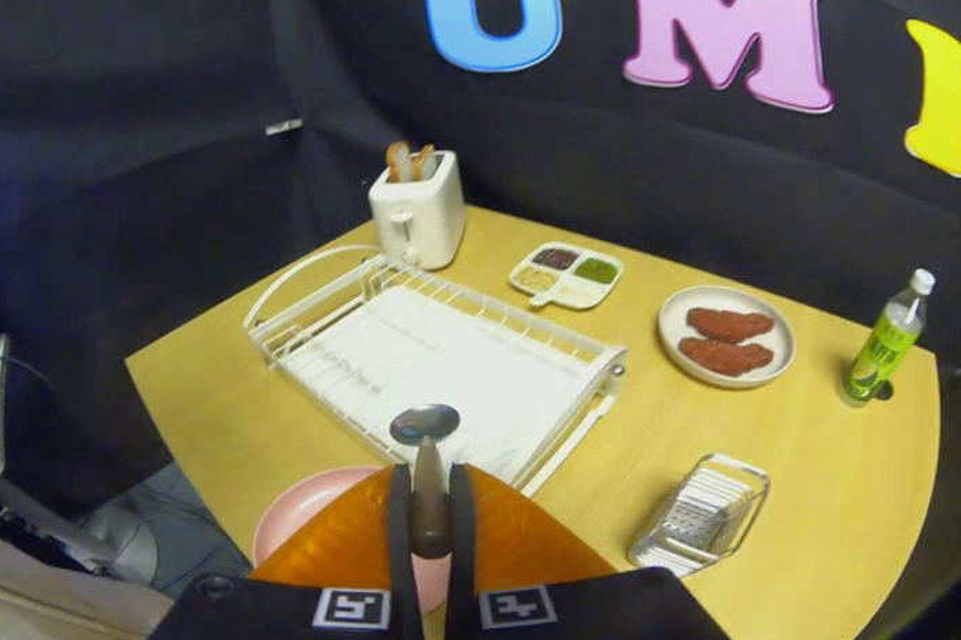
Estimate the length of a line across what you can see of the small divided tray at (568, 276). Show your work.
Real size ≈ 16.9 cm
Edge pixels: (510, 272), (618, 279)
Size in pixels = √((618 − 510)² + (279 − 272)²) = 108 px
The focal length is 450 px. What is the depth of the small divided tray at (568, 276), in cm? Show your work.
Distance from the camera = focal length × real size ÷ size in pixels = 450 × 16.9 ÷ 108 = 70.4 cm
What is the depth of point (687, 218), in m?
0.693
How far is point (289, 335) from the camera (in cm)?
63.5
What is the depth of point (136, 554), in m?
0.852
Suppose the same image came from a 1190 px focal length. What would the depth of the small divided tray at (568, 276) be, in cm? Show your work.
Distance from the camera = focal length × real size ÷ size in pixels = 1190 × 16.9 ÷ 108 = 186.2 cm
